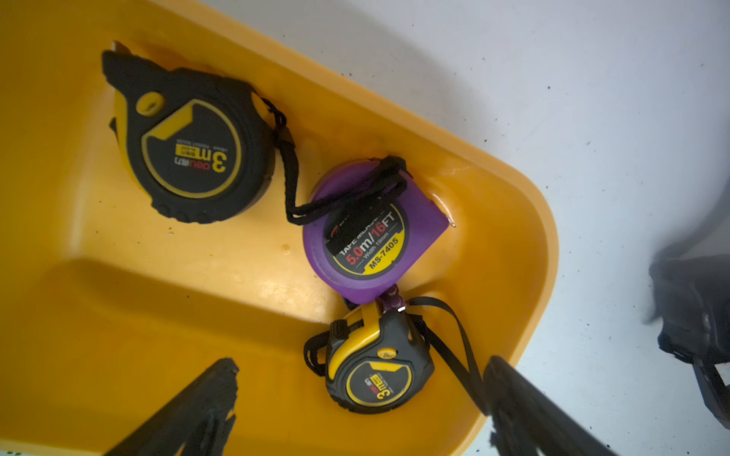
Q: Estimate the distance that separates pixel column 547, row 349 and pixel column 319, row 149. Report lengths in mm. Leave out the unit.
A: 241
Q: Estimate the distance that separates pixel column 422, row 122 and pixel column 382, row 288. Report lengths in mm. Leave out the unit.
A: 85
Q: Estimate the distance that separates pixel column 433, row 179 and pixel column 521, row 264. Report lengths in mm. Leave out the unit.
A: 64
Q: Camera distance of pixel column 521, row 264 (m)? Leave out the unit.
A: 0.128
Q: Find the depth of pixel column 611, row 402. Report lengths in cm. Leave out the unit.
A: 24.8
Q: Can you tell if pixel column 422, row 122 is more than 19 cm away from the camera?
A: no
